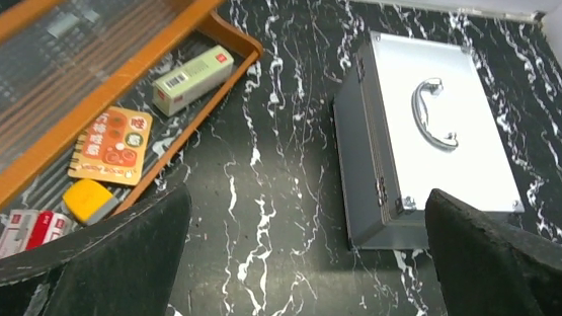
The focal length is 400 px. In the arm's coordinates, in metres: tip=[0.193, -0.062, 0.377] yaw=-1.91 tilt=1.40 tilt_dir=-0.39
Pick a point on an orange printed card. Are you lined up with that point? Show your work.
Orange printed card: pixel (110, 145)
Spot straight below the gripper: (215, 314)
Gap right in the image ≈ -0.156 m
Gap up in the image ≈ 0.189 m
Image right, in the arm's axes = (cos(yaw), sin(yaw)) = (cos(-1.91), sin(-1.91)) = (-0.333, -0.943)
Image up, in the arm's axes = (-sin(yaw), cos(yaw)) = (0.943, -0.333)
Move = gap right * image right + gap up * image up = -0.156 * (-0.333, -0.943) + 0.189 * (0.943, -0.333) = (0.230, 0.084) m
New position = tip + move = (0.193, -0.062) + (0.230, 0.084) = (0.423, 0.022) m
Length of the move = sqrt(0.230^2 + 0.084^2) = 0.245 m
Lined up (within 0.02 m)? 0.245 >= 0.02, so no
